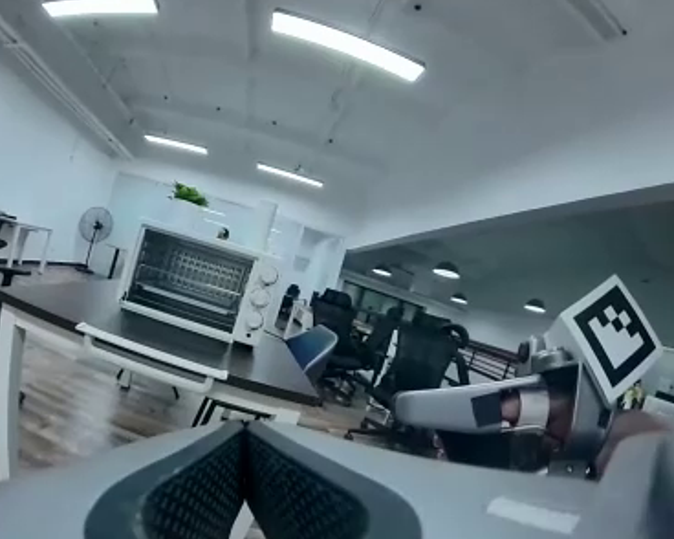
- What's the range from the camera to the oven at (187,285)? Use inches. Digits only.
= 26.5
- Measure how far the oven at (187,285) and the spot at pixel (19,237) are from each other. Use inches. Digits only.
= 170.9
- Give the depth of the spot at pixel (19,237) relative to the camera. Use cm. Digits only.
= 223.4
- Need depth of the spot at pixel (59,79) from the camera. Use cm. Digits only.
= 198.3
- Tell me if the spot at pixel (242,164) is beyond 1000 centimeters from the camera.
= no
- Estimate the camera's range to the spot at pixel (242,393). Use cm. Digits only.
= 50.6
